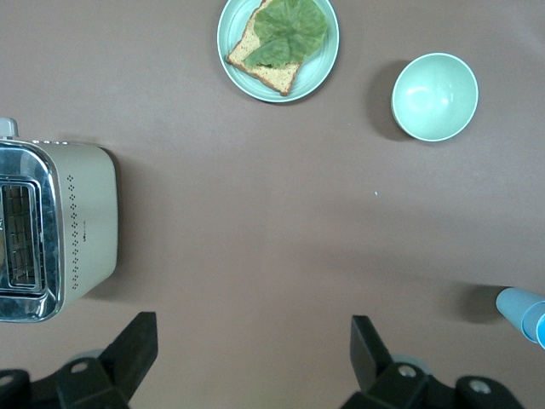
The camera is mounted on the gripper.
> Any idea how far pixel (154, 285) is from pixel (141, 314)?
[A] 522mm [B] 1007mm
[A] 522mm
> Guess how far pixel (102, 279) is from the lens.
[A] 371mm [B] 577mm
[B] 577mm
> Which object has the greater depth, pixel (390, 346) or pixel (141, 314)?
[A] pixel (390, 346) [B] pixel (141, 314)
[A] pixel (390, 346)
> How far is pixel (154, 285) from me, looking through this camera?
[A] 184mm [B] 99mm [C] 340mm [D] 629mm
[D] 629mm
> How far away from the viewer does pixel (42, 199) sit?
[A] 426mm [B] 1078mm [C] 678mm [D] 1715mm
[A] 426mm
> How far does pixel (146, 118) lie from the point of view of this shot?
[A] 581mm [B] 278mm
[A] 581mm
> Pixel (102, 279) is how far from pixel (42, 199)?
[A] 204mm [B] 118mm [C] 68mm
[A] 204mm
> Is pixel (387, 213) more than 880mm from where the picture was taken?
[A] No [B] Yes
[A] No
